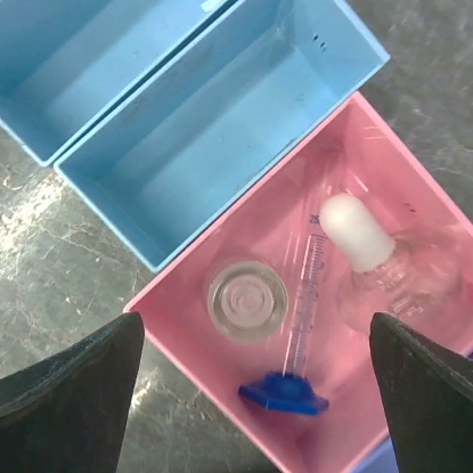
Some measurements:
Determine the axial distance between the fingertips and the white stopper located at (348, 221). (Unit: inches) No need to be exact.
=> Something like 4 inches.
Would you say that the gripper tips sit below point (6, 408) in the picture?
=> Nope.
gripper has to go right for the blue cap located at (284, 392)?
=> Yep
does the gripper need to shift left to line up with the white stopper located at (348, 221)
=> Nope
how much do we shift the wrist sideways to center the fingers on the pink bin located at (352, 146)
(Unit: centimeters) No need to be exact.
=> 6 centimeters right, approximately.
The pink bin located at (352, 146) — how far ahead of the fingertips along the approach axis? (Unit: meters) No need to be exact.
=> About 0.16 meters.
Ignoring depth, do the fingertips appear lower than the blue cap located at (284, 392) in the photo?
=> Nope.
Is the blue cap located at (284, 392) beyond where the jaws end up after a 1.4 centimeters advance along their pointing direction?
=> Yep
